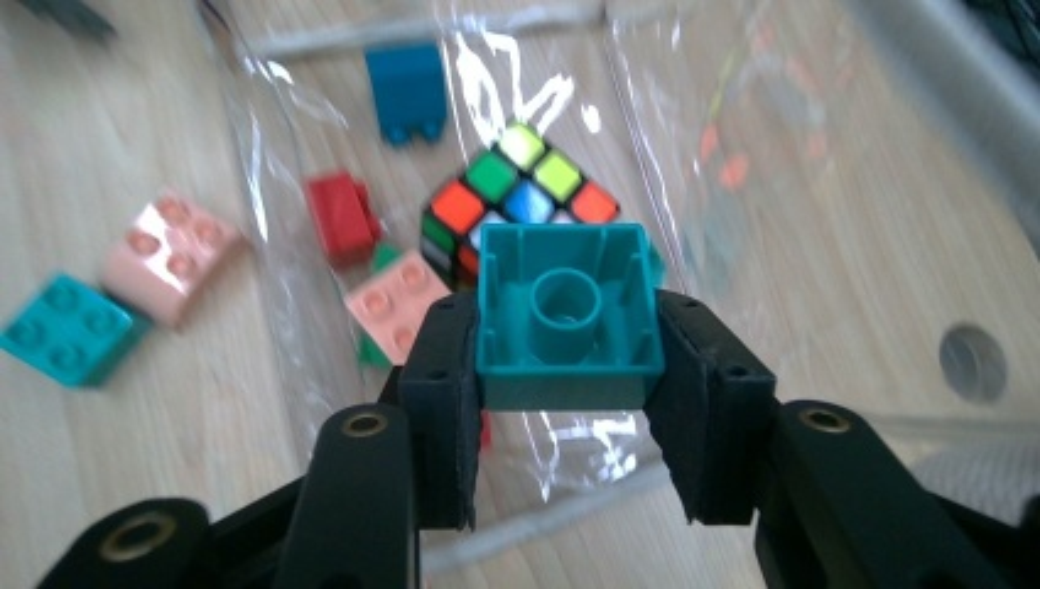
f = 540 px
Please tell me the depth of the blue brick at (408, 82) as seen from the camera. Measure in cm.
22.8 centimetres
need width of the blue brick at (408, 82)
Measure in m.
0.032 metres
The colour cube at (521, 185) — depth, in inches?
7.9 inches
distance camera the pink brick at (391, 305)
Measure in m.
0.187 metres
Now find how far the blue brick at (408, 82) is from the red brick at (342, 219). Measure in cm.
6.8 centimetres
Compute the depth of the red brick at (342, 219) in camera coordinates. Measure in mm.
209 millimetres
